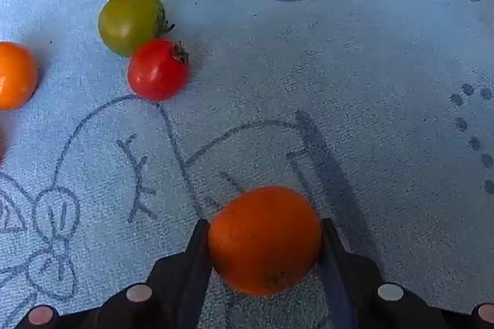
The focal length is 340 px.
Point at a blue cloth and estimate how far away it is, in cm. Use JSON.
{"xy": [386, 67], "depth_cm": 16.8}
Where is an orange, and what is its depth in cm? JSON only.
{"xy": [263, 241], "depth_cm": 9.6}
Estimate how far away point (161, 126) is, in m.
0.151
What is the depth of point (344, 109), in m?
0.158
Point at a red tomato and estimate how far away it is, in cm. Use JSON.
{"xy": [159, 64], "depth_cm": 14.0}
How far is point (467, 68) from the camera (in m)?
0.168
